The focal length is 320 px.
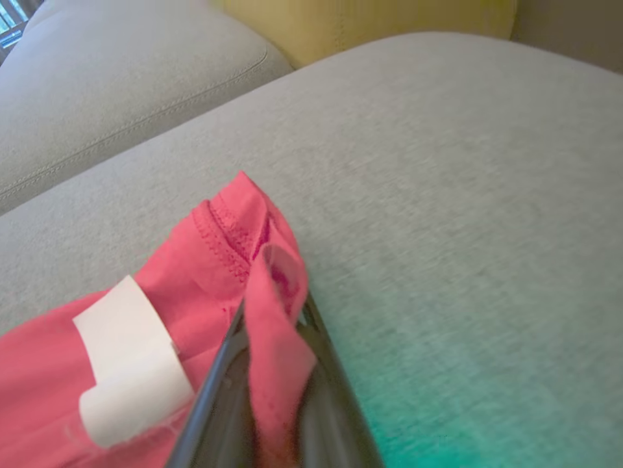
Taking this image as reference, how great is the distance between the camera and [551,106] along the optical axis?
7.33 inches

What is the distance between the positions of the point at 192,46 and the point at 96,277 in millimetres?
408

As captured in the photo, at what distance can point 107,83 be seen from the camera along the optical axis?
1.309 feet

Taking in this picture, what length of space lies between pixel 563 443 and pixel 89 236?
0.21 metres

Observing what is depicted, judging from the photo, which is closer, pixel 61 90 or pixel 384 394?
pixel 384 394

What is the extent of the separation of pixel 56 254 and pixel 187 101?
0.28 metres

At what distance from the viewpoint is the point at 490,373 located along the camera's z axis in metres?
0.10

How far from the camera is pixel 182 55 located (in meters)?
0.42

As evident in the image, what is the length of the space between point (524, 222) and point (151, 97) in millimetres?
402

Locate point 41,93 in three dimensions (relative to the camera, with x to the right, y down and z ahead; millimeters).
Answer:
(-378, -200, 415)

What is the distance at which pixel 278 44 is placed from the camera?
0.47 metres

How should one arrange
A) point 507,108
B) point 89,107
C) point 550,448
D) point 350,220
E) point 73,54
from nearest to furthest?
1. point 550,448
2. point 350,220
3. point 507,108
4. point 89,107
5. point 73,54

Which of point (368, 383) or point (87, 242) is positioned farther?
point (87, 242)

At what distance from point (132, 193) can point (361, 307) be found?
16.0 centimetres

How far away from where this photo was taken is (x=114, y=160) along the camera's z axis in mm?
240

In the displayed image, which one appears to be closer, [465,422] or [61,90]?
[465,422]

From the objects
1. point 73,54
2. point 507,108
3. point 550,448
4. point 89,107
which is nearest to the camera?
point 550,448

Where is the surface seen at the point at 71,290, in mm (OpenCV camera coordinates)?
(-116, 27, 140)

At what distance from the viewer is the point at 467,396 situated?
9.4 cm

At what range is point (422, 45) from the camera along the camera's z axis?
28.4 cm

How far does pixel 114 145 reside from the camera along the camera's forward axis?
1.188ft

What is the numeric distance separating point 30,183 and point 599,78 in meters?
0.52

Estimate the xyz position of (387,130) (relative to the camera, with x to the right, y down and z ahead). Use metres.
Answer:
(0.041, -0.057, 0.189)
